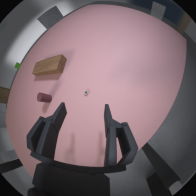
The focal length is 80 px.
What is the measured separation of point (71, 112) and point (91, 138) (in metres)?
0.092

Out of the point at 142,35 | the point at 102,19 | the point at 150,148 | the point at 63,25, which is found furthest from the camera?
the point at 150,148

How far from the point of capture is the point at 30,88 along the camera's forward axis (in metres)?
0.275

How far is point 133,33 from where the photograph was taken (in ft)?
0.656

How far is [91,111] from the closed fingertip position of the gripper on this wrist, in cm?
7.7

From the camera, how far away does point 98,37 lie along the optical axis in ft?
0.743

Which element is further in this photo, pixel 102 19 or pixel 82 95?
pixel 102 19

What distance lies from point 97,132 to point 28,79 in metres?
0.443

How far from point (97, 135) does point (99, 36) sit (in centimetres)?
33.2

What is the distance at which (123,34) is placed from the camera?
0.208m

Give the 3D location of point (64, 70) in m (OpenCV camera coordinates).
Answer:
(-0.116, -0.094, 0.233)

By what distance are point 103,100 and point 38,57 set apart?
0.438 m

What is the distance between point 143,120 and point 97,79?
162 millimetres

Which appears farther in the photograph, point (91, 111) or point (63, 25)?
point (63, 25)

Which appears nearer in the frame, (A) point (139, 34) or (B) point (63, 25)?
(A) point (139, 34)

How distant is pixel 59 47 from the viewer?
26.5cm

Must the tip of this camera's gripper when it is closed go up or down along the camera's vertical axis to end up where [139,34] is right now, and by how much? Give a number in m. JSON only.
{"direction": "up", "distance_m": 0.267}

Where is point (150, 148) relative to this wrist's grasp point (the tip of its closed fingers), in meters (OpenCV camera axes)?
(0.490, 0.432, 0.346)

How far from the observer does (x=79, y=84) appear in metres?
0.212

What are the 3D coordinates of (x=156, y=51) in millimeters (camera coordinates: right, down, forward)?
(202, -162, 175)

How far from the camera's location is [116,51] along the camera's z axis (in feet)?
0.665

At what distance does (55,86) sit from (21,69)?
1.693 ft

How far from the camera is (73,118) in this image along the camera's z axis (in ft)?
0.666

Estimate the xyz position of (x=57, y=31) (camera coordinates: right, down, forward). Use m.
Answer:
(-0.260, -0.435, 0.310)

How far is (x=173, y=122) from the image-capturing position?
757mm

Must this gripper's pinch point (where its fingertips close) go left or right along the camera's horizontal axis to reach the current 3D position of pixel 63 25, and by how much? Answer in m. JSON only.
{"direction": "left", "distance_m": 0.222}

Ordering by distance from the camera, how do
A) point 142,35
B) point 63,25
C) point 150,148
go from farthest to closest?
point 150,148
point 63,25
point 142,35
